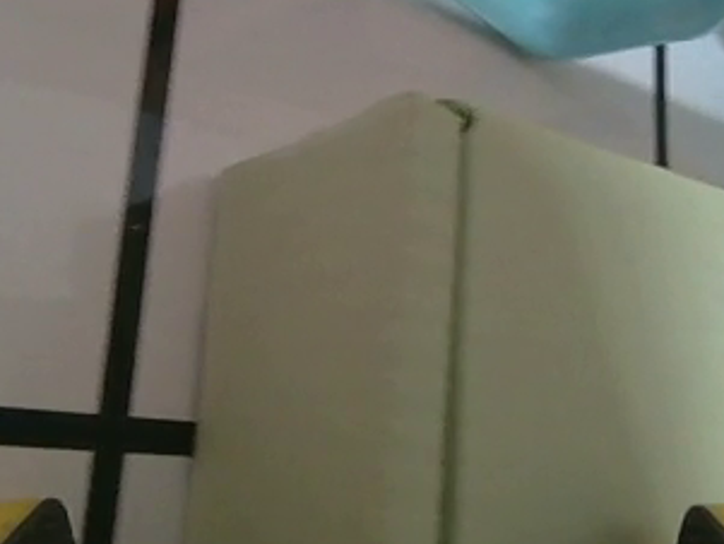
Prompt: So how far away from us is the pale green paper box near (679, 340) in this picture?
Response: Approximately 105 millimeters

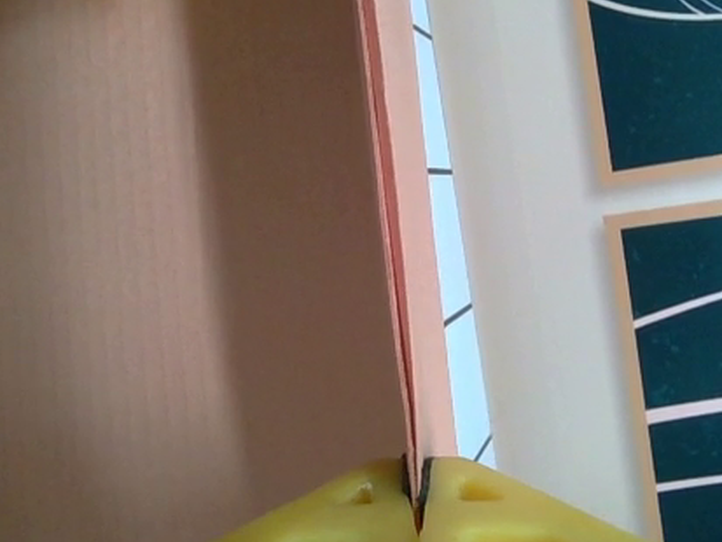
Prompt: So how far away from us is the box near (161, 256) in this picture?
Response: Approximately 158 millimeters

